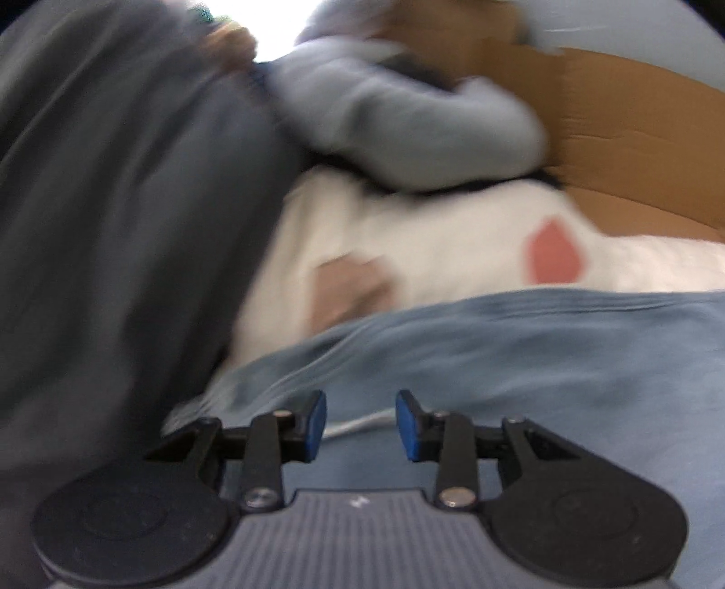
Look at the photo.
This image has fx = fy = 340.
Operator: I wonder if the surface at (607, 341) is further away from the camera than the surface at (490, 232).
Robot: no
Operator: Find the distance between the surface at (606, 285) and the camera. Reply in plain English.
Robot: That's 0.204 m.
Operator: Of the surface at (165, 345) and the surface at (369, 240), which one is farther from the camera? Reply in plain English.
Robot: My answer is the surface at (369, 240).
